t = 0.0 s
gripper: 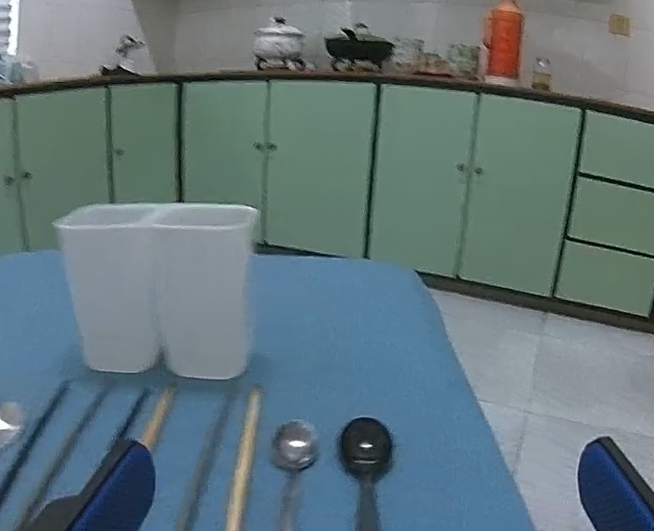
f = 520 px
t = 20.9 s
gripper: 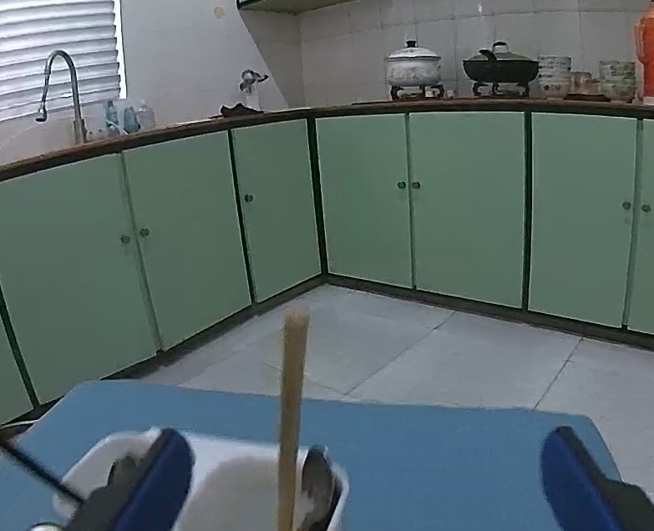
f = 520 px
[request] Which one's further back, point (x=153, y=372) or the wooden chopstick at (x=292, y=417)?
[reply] Point (x=153, y=372).
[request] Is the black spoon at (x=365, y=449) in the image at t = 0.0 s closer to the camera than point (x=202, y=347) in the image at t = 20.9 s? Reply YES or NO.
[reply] YES.
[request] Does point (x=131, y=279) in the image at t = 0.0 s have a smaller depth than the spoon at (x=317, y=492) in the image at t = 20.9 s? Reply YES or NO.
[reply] NO.
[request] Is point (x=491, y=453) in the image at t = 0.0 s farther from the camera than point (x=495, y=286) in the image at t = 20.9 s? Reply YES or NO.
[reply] NO.
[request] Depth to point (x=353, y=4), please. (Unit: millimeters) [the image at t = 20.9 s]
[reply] 2385 mm.
